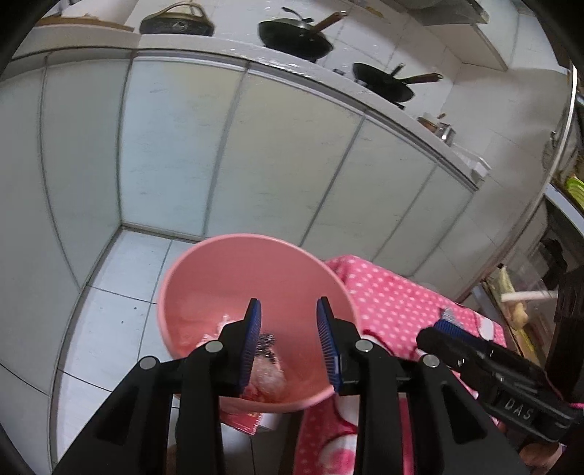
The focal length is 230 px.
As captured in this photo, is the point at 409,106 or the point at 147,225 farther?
the point at 409,106

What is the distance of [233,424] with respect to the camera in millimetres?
287

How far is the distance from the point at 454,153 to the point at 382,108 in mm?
410

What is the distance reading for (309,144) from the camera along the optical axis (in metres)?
0.665

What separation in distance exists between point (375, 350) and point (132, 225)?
3.208 feet

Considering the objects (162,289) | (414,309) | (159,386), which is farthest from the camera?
(414,309)

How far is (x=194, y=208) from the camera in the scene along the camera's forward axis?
0.761 meters

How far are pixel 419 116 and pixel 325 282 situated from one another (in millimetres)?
1424

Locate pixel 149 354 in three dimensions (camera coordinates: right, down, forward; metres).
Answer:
(-0.408, 0.308, 0.507)

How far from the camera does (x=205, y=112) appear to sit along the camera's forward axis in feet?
1.791

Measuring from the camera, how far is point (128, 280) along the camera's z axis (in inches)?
25.14

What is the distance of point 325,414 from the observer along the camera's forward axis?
0.612 feet

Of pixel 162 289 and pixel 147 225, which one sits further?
pixel 147 225

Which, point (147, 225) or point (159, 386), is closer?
point (159, 386)

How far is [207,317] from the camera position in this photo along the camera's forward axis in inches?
13.21

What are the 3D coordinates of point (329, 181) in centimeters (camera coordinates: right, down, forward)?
(13.7, -23.4, 76.5)

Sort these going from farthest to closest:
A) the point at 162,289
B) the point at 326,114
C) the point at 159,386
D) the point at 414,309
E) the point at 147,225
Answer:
the point at 147,225
the point at 326,114
the point at 414,309
the point at 162,289
the point at 159,386

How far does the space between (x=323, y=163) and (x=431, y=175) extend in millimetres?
485

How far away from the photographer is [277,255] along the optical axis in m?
0.318

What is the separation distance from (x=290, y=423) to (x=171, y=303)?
56.7 centimetres

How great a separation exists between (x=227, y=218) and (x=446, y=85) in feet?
5.265

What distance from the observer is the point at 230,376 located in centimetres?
6.8

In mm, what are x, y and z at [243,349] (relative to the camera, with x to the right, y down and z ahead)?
(-19, 40, 82)
